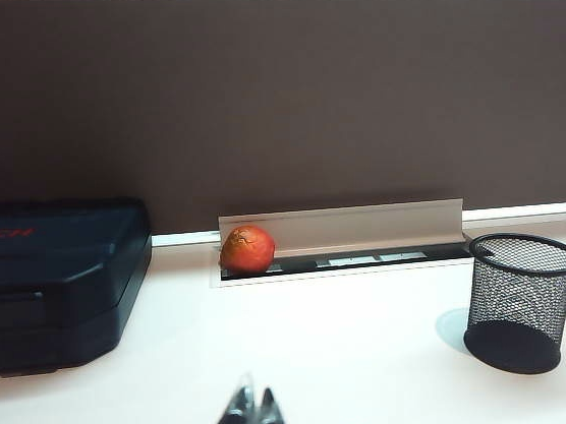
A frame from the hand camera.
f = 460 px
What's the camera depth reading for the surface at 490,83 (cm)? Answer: Around 67.3 centimeters.
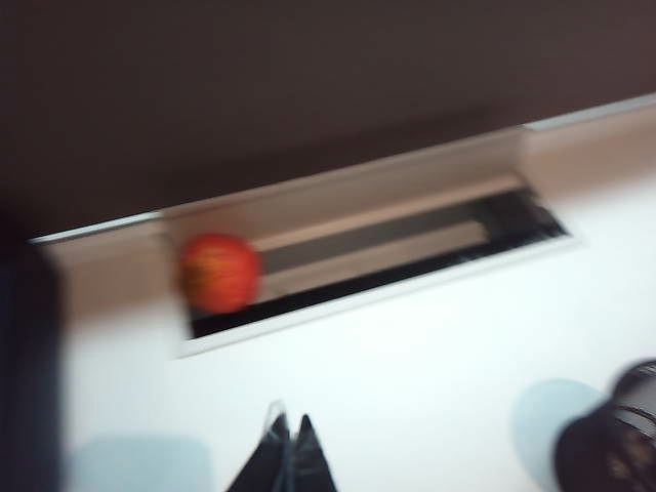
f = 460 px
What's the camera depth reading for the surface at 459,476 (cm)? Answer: Around 33.3 centimeters.
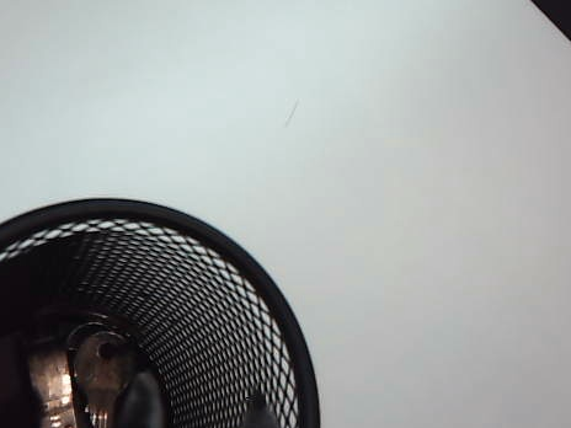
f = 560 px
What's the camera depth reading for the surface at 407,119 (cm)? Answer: Around 35.1 centimeters.
